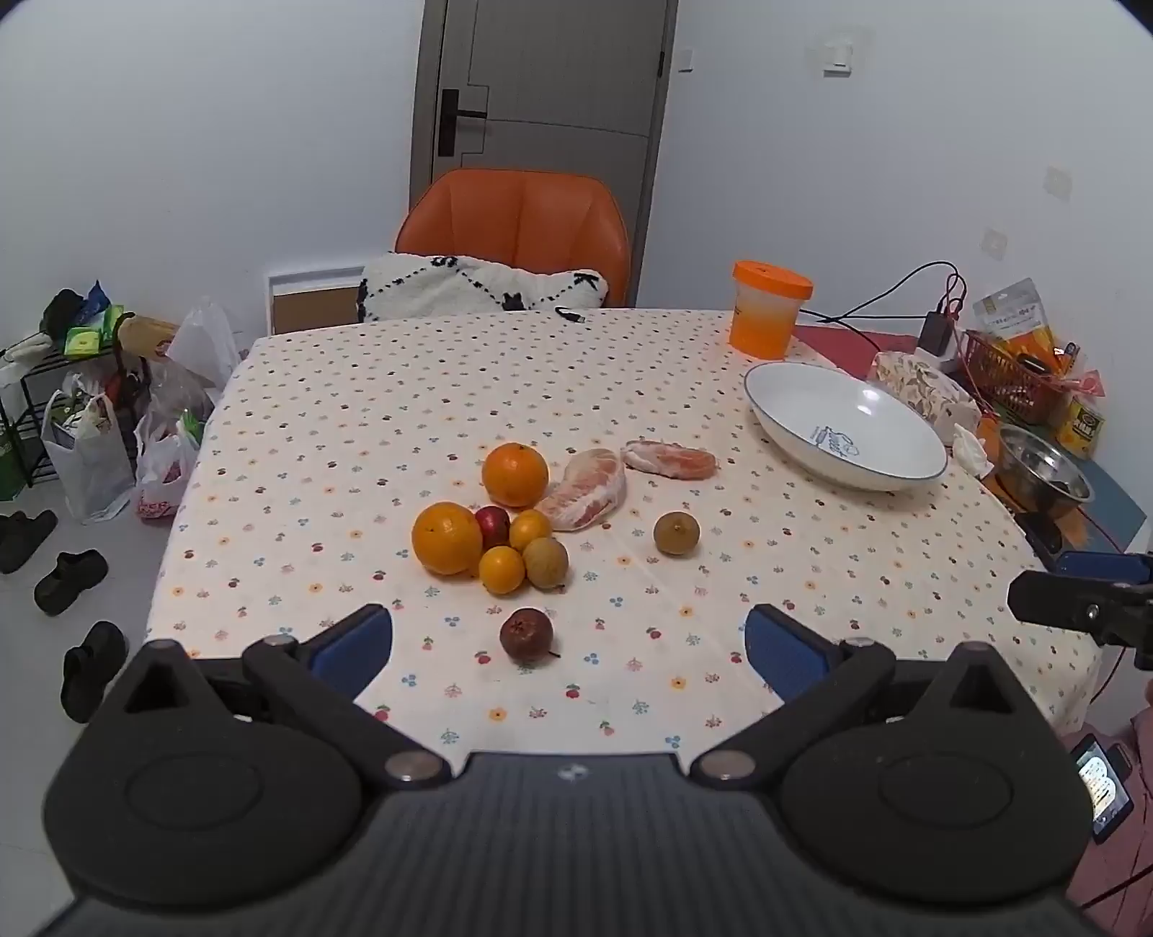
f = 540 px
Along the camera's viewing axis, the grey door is 1.44 m out.
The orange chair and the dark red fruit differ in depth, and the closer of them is the dark red fruit.
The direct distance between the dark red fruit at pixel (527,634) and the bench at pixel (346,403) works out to 0.29 m.
